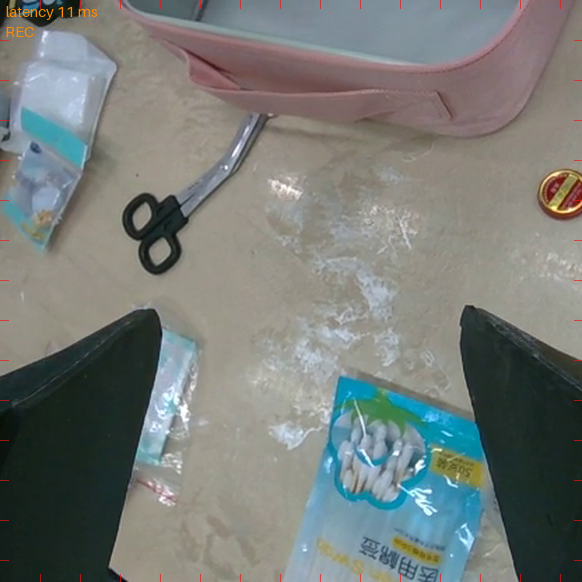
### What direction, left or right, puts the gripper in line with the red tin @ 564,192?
right

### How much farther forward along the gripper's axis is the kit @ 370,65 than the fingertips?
about 149 millimetres

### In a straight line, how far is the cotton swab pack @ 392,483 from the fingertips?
about 182 millimetres

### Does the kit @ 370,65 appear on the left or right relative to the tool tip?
right

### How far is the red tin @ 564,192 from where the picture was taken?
about 285 millimetres

